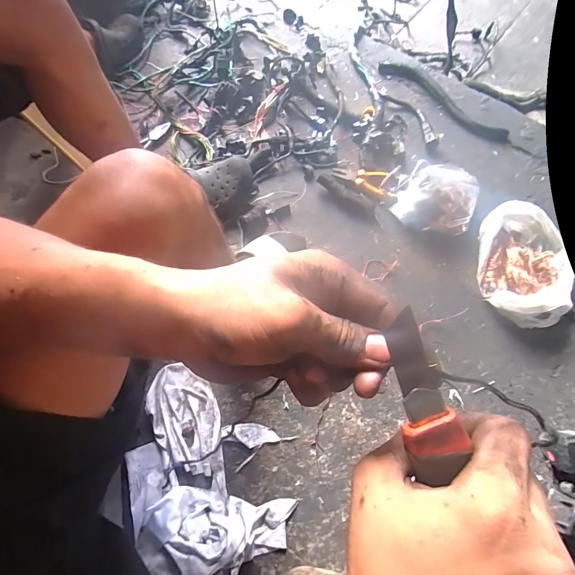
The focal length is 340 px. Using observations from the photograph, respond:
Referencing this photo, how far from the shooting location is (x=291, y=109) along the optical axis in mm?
906

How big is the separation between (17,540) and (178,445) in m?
0.356

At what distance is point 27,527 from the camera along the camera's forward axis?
317mm

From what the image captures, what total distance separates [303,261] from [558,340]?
761mm

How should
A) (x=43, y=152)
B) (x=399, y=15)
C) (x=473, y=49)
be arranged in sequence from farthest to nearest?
(x=399, y=15) > (x=473, y=49) > (x=43, y=152)

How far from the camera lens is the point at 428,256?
77.2 cm

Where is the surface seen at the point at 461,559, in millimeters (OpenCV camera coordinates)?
(68, 107, 133)

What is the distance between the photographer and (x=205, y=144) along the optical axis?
0.855 m

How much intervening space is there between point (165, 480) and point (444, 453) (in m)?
0.633

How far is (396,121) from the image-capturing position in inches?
35.04

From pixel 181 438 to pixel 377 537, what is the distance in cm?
59.1

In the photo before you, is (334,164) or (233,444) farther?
(334,164)

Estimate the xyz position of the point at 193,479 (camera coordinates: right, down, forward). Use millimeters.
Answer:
(-178, 365, 645)

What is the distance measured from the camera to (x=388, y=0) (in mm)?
1383

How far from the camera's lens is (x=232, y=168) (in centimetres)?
76.4

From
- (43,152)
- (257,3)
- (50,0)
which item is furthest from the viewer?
(257,3)

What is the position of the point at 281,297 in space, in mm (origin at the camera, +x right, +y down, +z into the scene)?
(-3, 5, 160)

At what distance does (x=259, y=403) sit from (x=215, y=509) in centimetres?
19.9

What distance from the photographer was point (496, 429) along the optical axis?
0.165m

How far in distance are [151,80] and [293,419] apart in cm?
93.0

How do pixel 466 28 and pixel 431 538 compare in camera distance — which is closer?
pixel 431 538

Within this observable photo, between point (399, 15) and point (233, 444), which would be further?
point (399, 15)

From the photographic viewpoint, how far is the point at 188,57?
92.9cm
